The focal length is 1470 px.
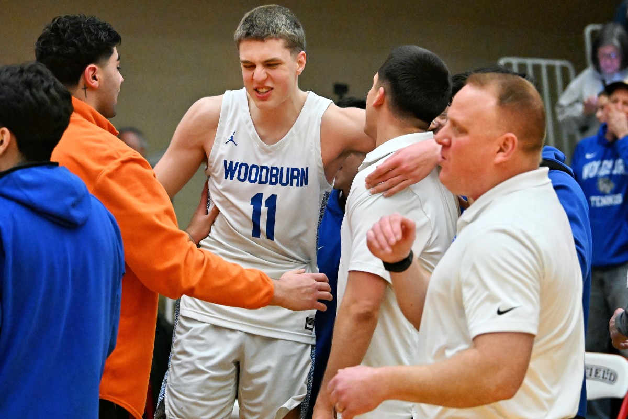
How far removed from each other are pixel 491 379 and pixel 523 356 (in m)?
0.08

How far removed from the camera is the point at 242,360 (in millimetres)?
6102

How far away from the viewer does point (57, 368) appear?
3570 millimetres

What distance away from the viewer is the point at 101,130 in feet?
15.1

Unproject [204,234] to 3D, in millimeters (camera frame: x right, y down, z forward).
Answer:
(-476, 108, 6391)

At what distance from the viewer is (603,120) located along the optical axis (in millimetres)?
11625

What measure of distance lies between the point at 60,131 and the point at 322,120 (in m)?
2.72

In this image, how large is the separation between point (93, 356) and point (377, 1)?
11964 millimetres

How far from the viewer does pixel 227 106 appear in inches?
251

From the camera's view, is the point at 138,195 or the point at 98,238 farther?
the point at 138,195

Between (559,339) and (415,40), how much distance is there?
12.5 metres

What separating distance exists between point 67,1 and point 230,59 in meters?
1.75

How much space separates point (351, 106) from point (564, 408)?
4549 millimetres

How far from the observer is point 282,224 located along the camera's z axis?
20.3ft

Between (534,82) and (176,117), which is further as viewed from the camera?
(176,117)

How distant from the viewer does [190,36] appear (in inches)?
557

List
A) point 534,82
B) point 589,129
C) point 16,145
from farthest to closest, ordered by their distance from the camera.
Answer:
1. point 589,129
2. point 534,82
3. point 16,145

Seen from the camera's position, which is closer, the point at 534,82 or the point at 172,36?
the point at 534,82

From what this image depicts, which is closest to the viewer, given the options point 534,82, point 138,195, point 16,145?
point 16,145

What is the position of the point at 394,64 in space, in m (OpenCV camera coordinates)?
(0.27, -0.48, 4.91)

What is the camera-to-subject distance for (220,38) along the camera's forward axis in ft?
47.1

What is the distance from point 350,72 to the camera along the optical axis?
591 inches

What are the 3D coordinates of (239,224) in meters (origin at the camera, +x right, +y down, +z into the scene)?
(-0.32, 0.07, 6.23)
